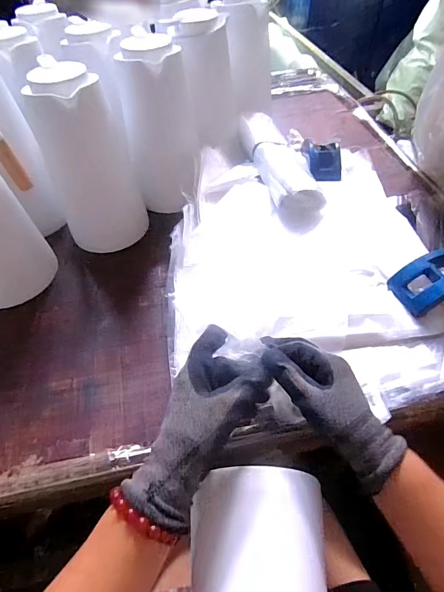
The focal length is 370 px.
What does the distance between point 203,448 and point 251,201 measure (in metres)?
0.41

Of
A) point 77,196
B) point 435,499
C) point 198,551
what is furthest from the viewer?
point 77,196

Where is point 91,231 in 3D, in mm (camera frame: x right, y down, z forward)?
(-205, -101, 577)

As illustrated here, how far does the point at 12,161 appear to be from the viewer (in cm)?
52.3

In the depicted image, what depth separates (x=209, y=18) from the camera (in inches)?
23.59

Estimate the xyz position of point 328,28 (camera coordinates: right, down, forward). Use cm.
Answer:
(53.8, -136.0, 186.2)

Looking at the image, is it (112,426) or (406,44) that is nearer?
(112,426)

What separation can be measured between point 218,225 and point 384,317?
0.27 meters

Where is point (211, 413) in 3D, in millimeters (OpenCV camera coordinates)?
(-9, 98, 307)

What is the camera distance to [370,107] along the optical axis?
1245 mm

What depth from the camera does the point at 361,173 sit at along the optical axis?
68.3cm

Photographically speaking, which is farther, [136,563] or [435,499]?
[435,499]

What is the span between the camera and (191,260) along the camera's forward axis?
520mm

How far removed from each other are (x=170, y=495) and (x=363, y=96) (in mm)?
1412

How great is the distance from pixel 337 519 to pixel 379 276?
1.047 feet

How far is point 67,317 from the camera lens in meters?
0.52

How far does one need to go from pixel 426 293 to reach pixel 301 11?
76.27 inches

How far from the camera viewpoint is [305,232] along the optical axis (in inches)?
22.01

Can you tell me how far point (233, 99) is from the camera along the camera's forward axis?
68.0 cm

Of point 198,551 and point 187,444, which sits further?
point 198,551

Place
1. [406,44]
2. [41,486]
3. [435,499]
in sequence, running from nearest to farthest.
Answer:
[435,499]
[41,486]
[406,44]

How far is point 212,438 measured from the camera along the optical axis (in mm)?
300

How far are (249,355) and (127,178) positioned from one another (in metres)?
0.35
